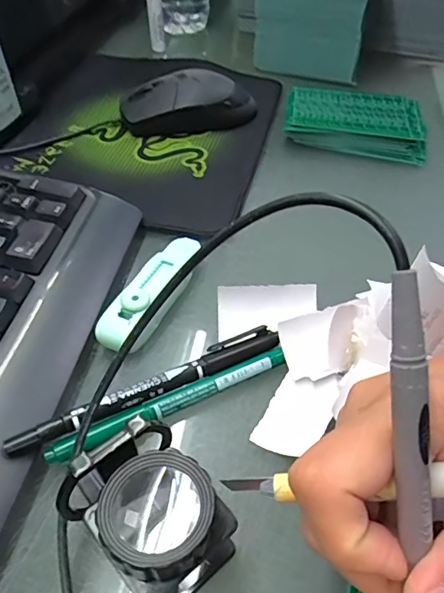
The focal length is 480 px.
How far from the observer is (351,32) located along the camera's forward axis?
0.47 m

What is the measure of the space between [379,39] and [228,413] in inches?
19.22

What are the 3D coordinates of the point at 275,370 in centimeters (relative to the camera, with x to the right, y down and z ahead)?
(2.9, 4.0, 25.0)

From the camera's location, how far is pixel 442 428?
13.5 cm

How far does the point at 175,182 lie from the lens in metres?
0.37

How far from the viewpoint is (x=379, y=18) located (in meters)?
0.53

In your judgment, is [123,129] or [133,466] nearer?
[133,466]

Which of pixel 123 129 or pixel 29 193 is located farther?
pixel 123 129

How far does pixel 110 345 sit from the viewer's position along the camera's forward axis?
257 mm

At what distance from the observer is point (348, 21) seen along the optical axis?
459 mm

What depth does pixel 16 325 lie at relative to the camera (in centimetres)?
24.8

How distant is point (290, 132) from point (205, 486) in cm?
32.9

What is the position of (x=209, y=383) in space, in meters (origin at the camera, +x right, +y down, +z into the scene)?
(-0.006, 0.044, 0.238)

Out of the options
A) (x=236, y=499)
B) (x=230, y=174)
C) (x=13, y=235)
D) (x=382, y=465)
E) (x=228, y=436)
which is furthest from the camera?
(x=230, y=174)

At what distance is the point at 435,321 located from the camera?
20.6 centimetres

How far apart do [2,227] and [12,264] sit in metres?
0.03

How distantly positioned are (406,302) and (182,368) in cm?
14.0

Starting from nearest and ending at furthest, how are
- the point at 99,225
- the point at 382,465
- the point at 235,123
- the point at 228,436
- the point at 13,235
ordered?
the point at 382,465, the point at 228,436, the point at 13,235, the point at 99,225, the point at 235,123

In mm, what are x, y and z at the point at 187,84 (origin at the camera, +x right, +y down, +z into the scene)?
(-26, -170, 409)

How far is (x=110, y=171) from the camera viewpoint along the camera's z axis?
0.38 m

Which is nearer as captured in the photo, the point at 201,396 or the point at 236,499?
the point at 236,499

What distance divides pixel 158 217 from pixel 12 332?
0.13 meters

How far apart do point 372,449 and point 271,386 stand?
0.12 meters
